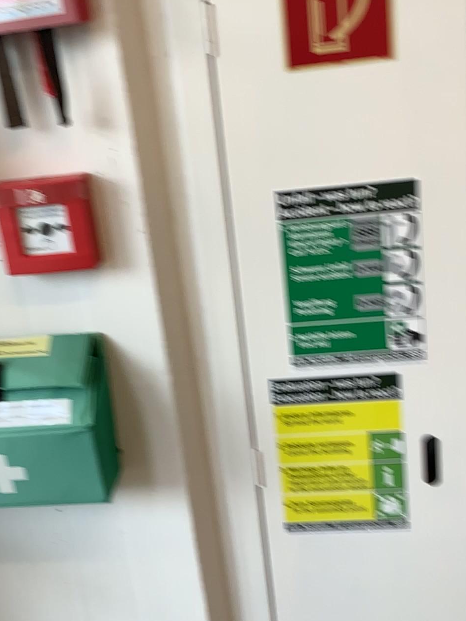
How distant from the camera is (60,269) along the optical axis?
115cm

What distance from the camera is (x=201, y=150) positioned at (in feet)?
3.69

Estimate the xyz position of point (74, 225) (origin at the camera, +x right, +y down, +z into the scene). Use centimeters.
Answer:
(-23, -12, 111)

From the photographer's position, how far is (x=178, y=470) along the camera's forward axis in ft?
4.19

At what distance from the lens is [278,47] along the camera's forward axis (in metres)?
1.07

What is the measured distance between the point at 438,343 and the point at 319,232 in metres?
0.25

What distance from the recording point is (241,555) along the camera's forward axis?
4.52ft

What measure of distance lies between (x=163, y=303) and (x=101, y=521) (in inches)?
15.9

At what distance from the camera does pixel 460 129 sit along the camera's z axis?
3.59 feet

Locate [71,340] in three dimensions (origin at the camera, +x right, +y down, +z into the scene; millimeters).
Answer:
(-243, 45, 1181)

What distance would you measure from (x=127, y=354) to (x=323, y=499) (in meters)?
0.41

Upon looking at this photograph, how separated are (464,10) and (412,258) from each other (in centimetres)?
35

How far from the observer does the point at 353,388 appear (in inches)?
49.1

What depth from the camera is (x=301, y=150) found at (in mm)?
1121

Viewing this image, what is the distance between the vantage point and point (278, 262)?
1.18 m

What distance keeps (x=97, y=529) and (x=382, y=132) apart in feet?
2.58

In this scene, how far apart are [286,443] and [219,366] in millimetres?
171

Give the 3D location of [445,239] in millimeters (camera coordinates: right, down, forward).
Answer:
(309, -103, 1153)
